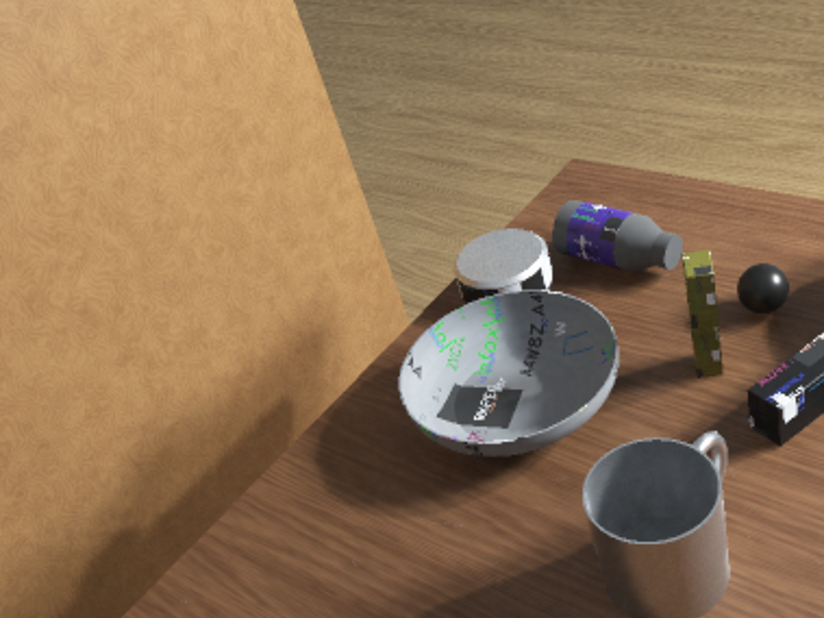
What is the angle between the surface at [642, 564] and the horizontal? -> 90°.
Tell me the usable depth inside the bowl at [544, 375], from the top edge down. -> 1.5 in.
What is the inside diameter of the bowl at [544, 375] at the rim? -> 6.6 in.
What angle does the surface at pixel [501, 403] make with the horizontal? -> 0°.
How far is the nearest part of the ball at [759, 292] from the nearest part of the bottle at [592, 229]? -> 2.6 in.
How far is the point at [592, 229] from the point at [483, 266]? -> 3.9 in.
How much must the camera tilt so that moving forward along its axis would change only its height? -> 54°.
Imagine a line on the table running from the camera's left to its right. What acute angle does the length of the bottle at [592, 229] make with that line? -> 41°.
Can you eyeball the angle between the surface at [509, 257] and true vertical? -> 90°.
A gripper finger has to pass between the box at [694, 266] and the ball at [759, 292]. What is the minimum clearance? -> 1.6 in.
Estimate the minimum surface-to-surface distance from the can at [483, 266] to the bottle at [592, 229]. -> 0.3 in.
